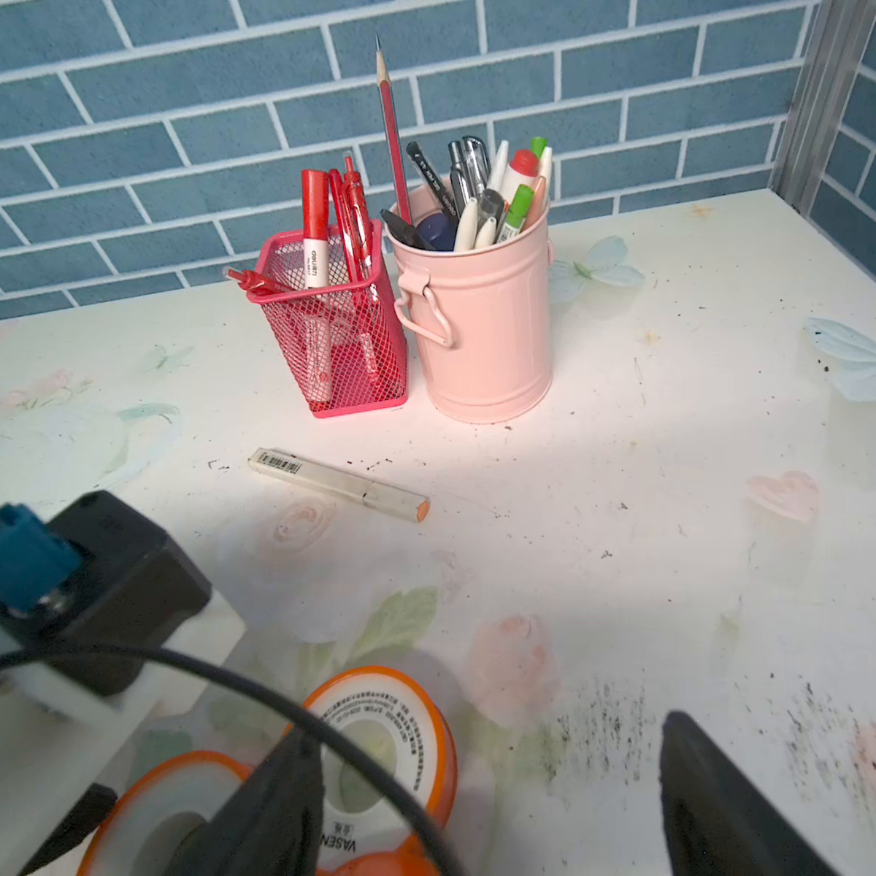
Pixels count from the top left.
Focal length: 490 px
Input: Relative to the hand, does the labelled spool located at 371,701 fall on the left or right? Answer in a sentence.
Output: Relative to the gripper, the labelled spool located at 371,701 is on the left.
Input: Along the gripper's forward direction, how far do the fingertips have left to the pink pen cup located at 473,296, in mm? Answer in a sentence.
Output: To be level with the pink pen cup located at 473,296, the gripper must still advance 217 mm.
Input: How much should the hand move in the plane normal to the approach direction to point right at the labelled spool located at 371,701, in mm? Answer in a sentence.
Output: To center the labelled spool located at 371,701 on the tool axis, the gripper moves 46 mm to the left and 92 mm down.
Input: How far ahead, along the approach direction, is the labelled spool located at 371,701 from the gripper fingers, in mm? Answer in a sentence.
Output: Moving straight along its axis, the tool tip reaches the level of the labelled spool located at 371,701 after 80 mm.
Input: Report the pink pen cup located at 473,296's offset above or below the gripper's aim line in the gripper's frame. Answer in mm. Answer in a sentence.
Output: The up/down offset of the pink pen cup located at 473,296 from the tool axis, in the gripper's frame, is 39 mm up.
